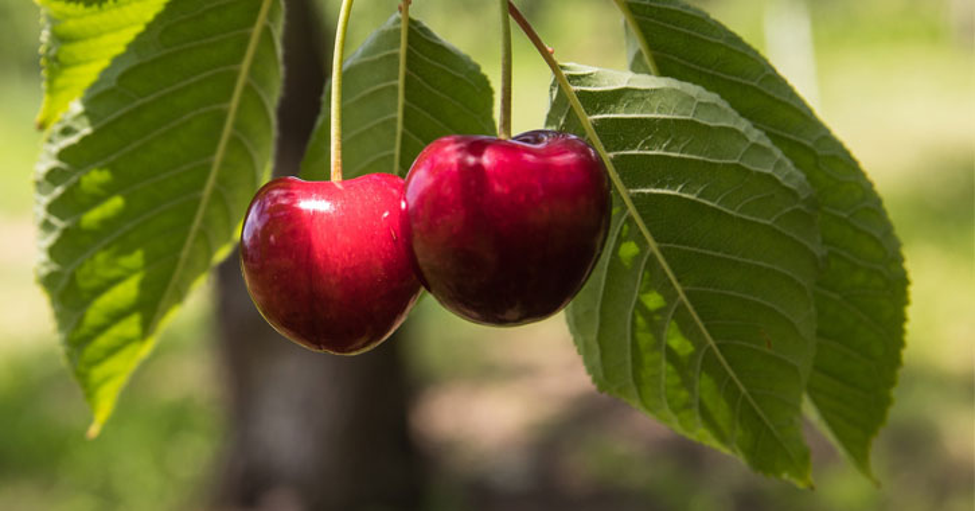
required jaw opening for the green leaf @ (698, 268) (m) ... 0.04
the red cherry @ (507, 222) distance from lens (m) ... 0.17
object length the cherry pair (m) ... 0.05
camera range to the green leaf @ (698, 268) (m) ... 0.20
